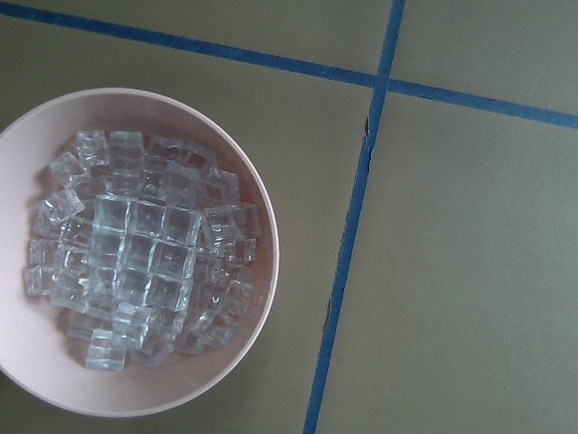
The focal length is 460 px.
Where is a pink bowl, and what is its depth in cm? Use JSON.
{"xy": [41, 360], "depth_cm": 30.9}
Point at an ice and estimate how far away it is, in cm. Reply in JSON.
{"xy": [104, 355], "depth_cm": 32.6}
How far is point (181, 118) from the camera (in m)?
0.30
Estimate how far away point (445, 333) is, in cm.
37.5
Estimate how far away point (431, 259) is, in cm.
37.3
